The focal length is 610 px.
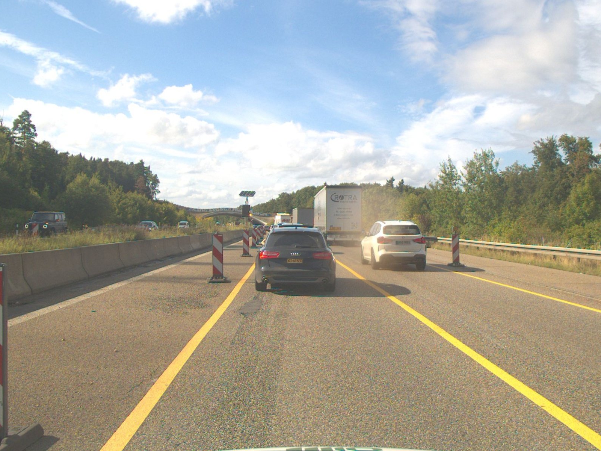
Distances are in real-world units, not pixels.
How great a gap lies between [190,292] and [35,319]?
430cm

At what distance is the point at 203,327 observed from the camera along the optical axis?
357 inches

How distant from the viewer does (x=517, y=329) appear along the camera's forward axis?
9020mm

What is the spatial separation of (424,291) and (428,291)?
0.31ft

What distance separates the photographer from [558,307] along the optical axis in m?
11.4

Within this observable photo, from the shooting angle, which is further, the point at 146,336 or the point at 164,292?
the point at 164,292

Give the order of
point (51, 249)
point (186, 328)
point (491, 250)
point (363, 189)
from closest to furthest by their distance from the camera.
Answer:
point (186, 328)
point (51, 249)
point (491, 250)
point (363, 189)

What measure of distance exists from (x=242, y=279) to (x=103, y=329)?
802 cm

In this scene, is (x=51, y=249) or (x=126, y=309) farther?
(x=51, y=249)

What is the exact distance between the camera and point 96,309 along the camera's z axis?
10719 mm

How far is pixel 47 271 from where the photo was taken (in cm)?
1377

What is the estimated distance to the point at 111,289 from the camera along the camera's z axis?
13857 mm

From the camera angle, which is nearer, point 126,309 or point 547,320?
point 547,320

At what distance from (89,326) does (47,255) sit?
560 centimetres

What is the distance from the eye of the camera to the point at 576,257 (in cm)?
2230

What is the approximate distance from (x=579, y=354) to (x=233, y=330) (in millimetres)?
4587

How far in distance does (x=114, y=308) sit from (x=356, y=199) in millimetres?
32213

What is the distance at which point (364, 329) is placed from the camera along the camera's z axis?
8.80 meters

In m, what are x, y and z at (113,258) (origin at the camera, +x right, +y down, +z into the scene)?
(-5.80, 0.97, 18.80)

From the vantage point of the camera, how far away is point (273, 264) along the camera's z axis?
42.8 feet

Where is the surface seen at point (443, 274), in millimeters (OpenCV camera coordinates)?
(4468, 1470, 18942)

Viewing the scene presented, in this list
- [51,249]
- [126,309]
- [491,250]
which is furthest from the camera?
[491,250]

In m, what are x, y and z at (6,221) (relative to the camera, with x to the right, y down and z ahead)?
(-28.27, -0.36, 58.32)
